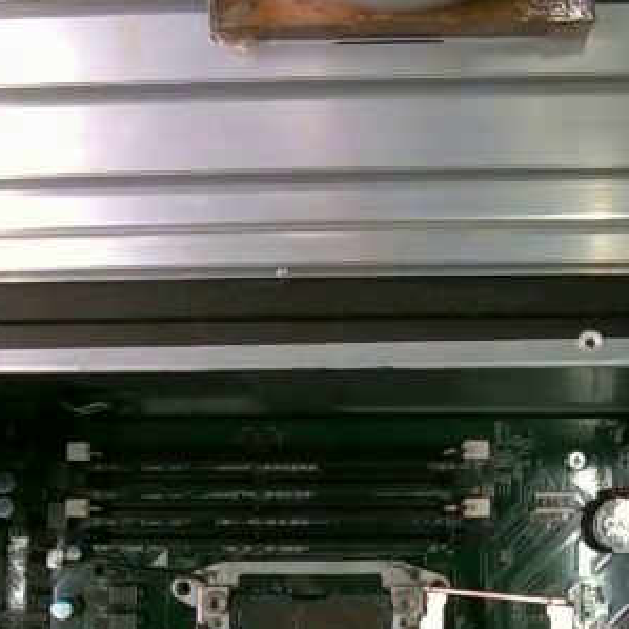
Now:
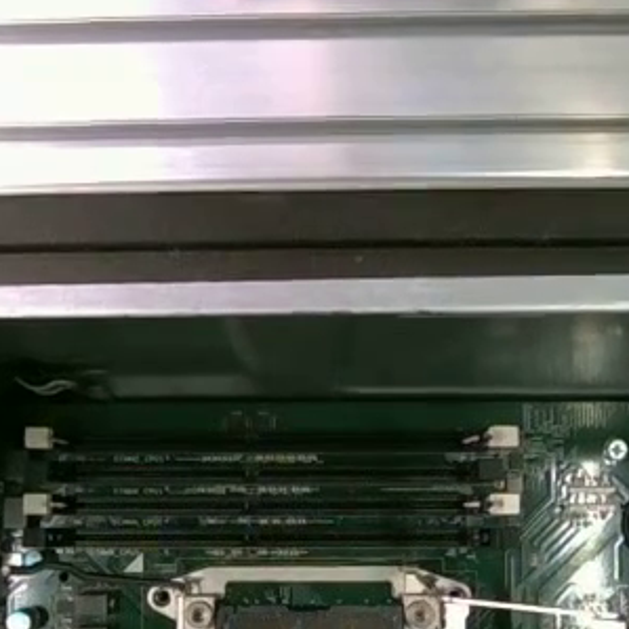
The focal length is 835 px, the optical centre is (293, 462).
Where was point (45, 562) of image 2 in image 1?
[83, 557]
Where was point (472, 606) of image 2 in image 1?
[450, 595]
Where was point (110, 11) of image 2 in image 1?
[136, 75]
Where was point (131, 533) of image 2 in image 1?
[157, 532]
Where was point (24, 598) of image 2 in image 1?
[65, 588]
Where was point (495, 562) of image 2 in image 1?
[470, 557]
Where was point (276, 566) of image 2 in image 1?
[282, 561]
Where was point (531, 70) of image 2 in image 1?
[505, 126]
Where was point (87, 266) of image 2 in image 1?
[139, 334]
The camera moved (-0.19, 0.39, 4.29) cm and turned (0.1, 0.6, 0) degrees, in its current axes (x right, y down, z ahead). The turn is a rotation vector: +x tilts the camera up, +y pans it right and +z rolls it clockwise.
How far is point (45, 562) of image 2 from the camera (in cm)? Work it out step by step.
Same point in image 1: (83, 557)
Lens distortion: small
Corrected for the turn = (83, 557) rotated by (-0.1, -0.6, 0) degrees = (74, 559)
Shift in x = 74 − 45 = 29 px
Pixels from centre = 74 − 293 = -219 px
Depth = (focal length × move right − pixels from centre × move ahead) ÷ shift = (835 × (-0.19) − (-219) × 4.29) ÷ 29 = (-158.65 − (-939.51)) ÷ 29 = 780.86 ÷ 29 = 26.9 cm
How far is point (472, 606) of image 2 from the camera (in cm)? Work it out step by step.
Same point in image 1: (450, 595)
Lens distortion: small
Corrected for the turn = (450, 595) rotated by (-0.1, -0.6, 0) degrees = (441, 596)
Shift in x = 441 − 472 = -31 px
Pixels from centre = 441 − 293 = 148 px
Depth = (focal length × move right − pixels from centre × move ahead) ÷ shift = (835 × (-0.19) − 148 × 4.29) ÷ (-31) = (-158.65 − 634.92) ÷ (-31) = -793.57 ÷ (-31) = 25.6 cm
